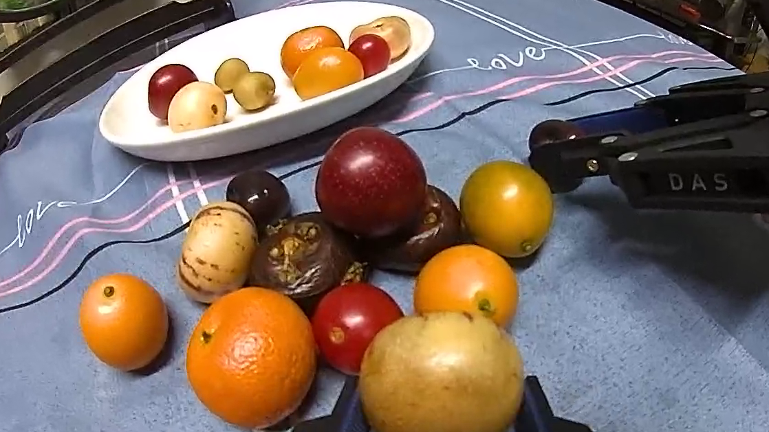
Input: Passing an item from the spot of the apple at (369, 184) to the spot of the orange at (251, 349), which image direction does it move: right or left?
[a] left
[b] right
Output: [a]
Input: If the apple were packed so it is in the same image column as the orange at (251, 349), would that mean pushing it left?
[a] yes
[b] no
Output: [a]
